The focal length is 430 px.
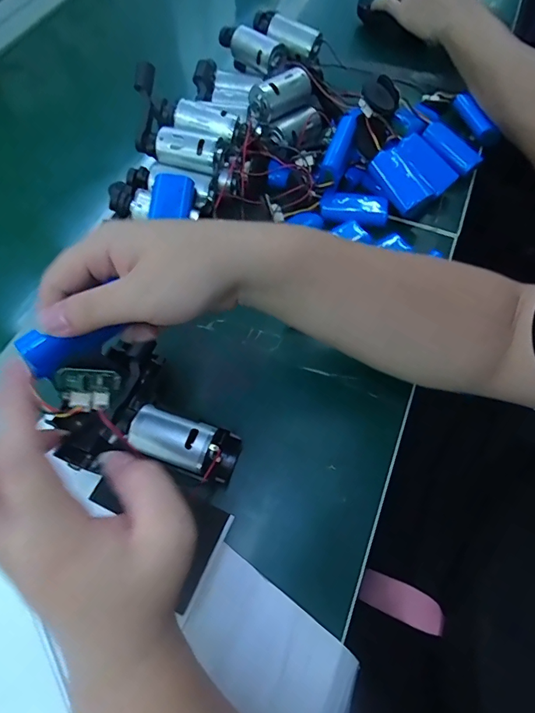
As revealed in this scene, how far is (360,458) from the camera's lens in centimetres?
33.4

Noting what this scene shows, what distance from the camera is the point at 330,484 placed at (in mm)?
329

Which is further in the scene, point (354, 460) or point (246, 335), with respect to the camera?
point (246, 335)

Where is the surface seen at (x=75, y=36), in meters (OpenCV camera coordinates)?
(-0.397, -0.663, 0.890)

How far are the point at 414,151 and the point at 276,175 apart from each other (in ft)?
0.477

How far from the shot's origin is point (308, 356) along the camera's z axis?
0.377 m

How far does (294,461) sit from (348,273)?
148 mm

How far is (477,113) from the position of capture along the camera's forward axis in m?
0.495

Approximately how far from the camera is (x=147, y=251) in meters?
0.235

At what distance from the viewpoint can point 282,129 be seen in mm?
437

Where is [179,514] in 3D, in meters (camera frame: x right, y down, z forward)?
(-0.043, 0.078, 0.211)

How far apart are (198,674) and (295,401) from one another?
19.5 centimetres

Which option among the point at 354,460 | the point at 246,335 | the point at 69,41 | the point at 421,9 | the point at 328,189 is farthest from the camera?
the point at 69,41

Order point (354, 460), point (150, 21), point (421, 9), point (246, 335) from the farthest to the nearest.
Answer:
point (150, 21) > point (421, 9) > point (246, 335) > point (354, 460)

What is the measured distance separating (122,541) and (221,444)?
0.434ft

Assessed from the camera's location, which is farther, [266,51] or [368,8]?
[368,8]

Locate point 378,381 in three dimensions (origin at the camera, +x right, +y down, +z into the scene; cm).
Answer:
(9.3, 2.1, 36.1)

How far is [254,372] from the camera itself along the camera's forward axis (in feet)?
1.214

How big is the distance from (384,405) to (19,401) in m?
0.263

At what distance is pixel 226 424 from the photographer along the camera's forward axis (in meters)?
0.344

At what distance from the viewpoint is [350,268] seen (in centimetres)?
29.4

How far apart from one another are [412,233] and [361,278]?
190mm
